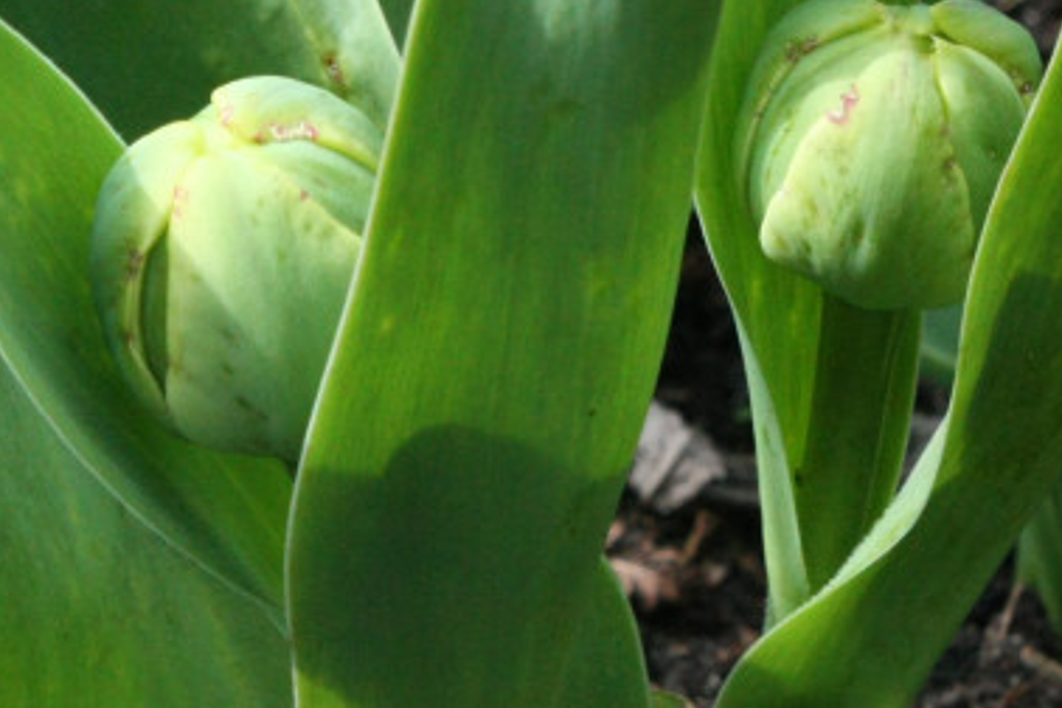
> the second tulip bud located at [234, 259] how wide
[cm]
3.0 cm
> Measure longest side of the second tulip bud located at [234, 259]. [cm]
4.2 cm
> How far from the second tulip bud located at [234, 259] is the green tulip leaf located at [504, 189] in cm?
3.7 cm
